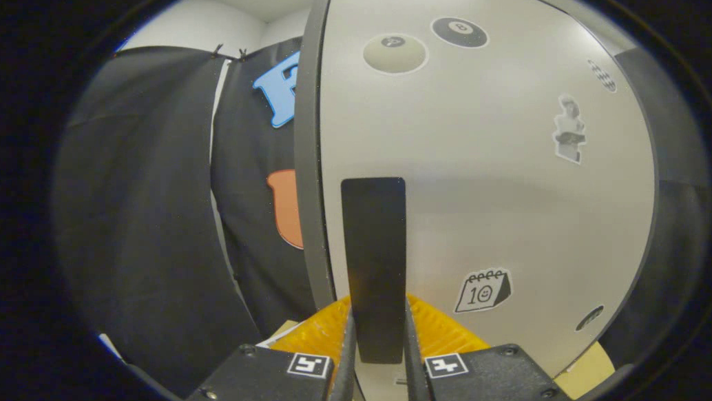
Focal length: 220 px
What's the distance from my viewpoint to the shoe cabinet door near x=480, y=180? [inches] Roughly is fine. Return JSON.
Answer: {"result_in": 6}
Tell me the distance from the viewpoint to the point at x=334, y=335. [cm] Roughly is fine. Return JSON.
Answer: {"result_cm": 9}
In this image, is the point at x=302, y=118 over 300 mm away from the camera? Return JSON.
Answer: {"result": false}
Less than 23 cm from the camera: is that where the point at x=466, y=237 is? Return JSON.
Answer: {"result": true}
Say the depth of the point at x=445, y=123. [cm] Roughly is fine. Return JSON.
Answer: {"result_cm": 14}
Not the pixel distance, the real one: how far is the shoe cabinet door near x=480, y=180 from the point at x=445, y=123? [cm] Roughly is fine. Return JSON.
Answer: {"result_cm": 5}
